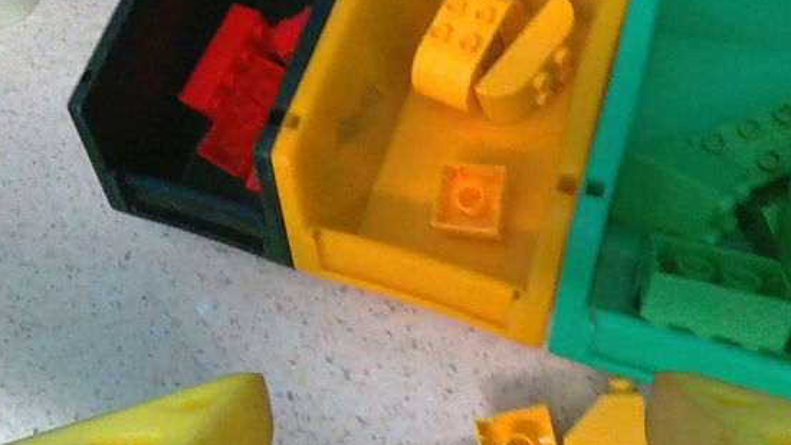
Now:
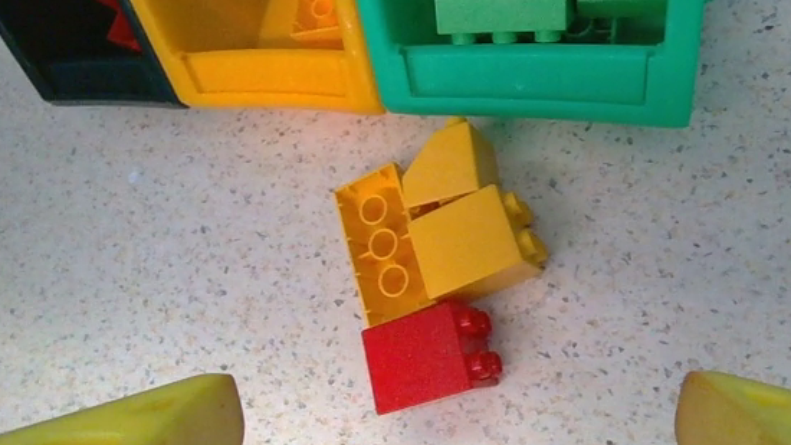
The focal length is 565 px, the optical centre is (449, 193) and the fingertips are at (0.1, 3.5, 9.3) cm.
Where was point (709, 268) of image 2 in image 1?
out of view
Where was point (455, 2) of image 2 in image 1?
[670, 295]
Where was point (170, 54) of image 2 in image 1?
[303, 230]
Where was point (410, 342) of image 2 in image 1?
out of view
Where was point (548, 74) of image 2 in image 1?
[745, 381]
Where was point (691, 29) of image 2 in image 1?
out of view
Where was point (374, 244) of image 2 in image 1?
out of view
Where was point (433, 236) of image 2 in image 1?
out of view
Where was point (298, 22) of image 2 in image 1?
[440, 209]
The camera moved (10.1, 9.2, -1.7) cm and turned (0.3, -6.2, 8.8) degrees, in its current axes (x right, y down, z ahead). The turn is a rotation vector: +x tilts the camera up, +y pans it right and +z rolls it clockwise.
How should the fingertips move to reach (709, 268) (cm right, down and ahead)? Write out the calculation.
Match in image 1: out of view, so can't triangulate
Depth by eye ≈ 20.3 cm
Right of the camera = (x - centre x) × depth / focal length = (709 - 449) × 20.3 / 565 = 9.3 cm
Down from the camera = (y - centre y) × depth / focal length = (268 - 193) × 20.3 / 565 = 2.7 cm
Offset = (right, down, depth) - fingertips = (9.3, 2.7, 20.3) - (0.1, 3.5, 9.3) = (9.2, -0.8, 11.0) cm
Between the fingers? no
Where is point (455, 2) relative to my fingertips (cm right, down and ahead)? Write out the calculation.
Match in image 1: (670, 295)
Lens distortion: small
Corrected for the turn = (670, 295) rotated by (-0.3, 6.2, -8.8) degrees = (758, 262)
Parallax in x = 758 - 455 = 303 px
Pixels from centre = 758 - 449 = 309 px
Depth = (focal length × move right - pixels from centre × move ahead) / parallax = (565 × 10.1 - 309 × (-1.7)) / 303 = (5706.5 - (-525.3)) / 303 = 6231.8 / 303 = 20.6 cm
Right of the camera = (x - centre x) × depth / focal length = (455 - 449) × 20.6 / 565 = 0.2 cm
Down from the camera = (y - centre y) × depth / focal length = (2 - 193) × 20.6 / 565 = -7.0 cm
Offset = (right, down, depth) - fingertips = (0.2, -7.0, 20.6) - (0.1, 3.5, 9.3) = (0.1, -10.5, 11.3) cm
Between the fingers? no
